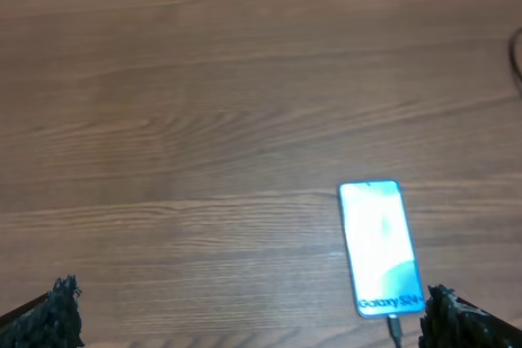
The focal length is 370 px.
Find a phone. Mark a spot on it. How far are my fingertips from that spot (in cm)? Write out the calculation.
Where the fingertips would meet: pixel (252, 309), depth ≈ 9.5 cm
Phone: pixel (383, 265), depth ≈ 42.4 cm
Ahead = object depth - fingertip depth = 42.4 - 9.5 = 32.9 cm
Right of the fingertips ≈ 14.9 cm
Down from the fingertips ≈ 6.6 cm
Total distance = sqrt(ahead^2 + right^2 + down^2) = sqrt(32.9^2 + 14.9^2 + 6.6^2) = 36.7 cm
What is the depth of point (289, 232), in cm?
44.7
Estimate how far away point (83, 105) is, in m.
0.52
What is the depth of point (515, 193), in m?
0.46
